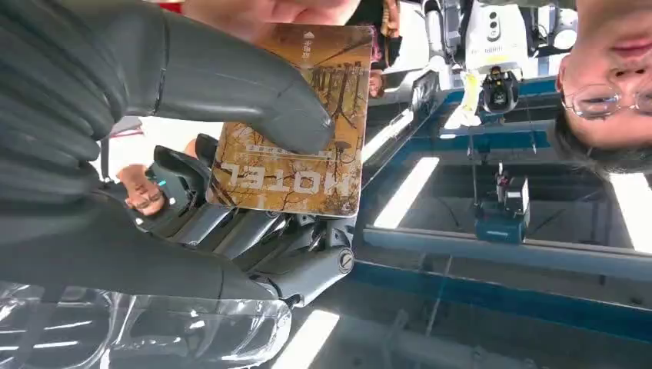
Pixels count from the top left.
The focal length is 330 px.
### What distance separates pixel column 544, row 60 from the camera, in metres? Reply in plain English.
Approximately 6.98 m.

